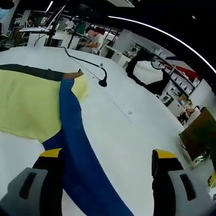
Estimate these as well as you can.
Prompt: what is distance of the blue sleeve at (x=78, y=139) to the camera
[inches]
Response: I'd say 6.5 inches.

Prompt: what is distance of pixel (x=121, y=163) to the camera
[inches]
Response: I'd say 7.0 inches.

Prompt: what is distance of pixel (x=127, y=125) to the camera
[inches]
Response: I'd say 11.1 inches.

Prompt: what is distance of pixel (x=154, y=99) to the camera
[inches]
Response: I'd say 26.2 inches.

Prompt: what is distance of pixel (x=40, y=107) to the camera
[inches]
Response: I'd say 6.5 inches.

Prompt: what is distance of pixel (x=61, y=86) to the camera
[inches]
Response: I'd say 8.1 inches.

